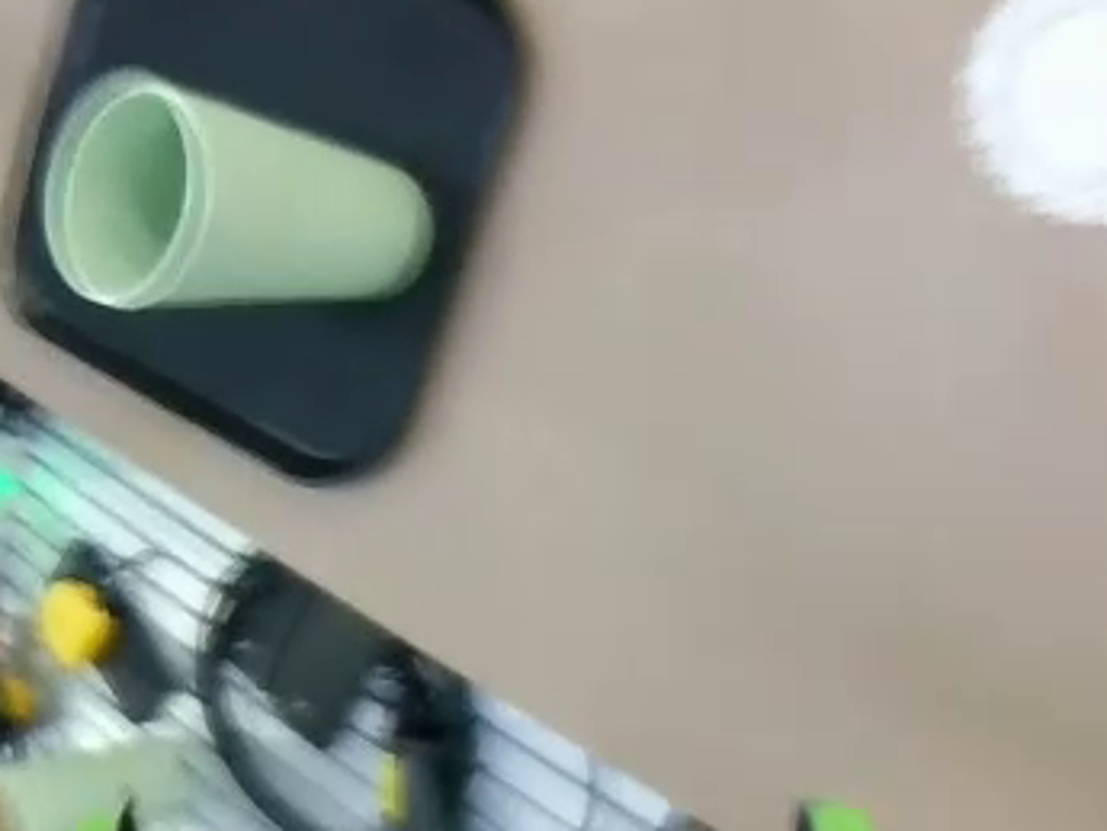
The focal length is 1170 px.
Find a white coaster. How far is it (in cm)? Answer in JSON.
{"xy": [1095, 88], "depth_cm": 37.0}
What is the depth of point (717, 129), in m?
0.457
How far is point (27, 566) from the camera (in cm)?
94.4
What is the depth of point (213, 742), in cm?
83.4
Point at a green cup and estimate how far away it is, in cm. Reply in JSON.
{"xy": [226, 184], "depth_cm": 41.0}
